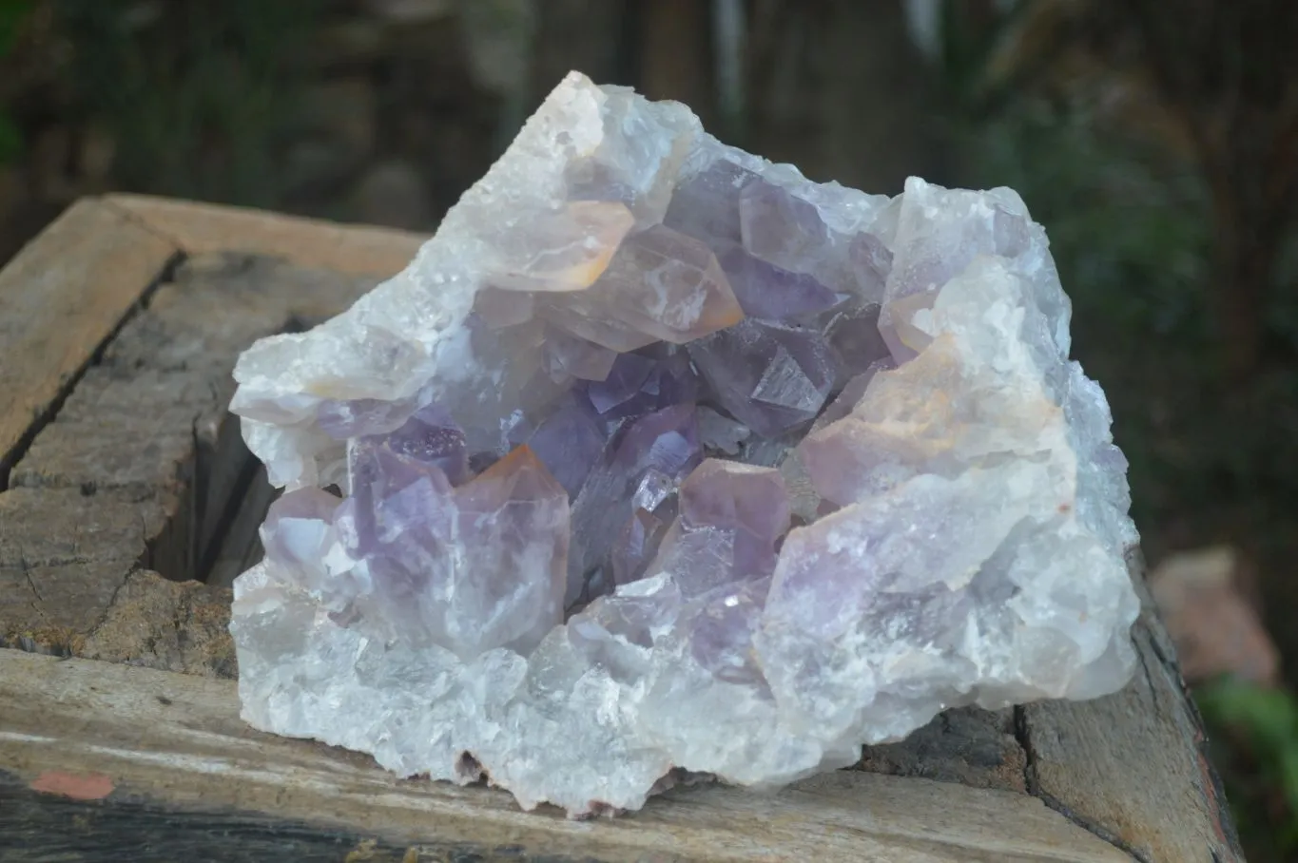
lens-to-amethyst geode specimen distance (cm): 40.5
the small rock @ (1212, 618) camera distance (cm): 73.5
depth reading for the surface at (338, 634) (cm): 38.9
